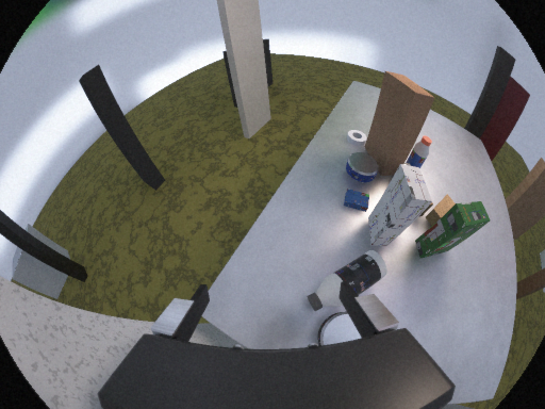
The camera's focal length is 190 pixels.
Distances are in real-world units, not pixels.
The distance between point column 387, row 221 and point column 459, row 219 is 5 in.
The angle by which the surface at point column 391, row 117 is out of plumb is 0°.
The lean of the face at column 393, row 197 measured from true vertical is 0°.
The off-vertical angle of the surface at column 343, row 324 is 90°.
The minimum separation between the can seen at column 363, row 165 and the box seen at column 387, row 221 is 4 in.
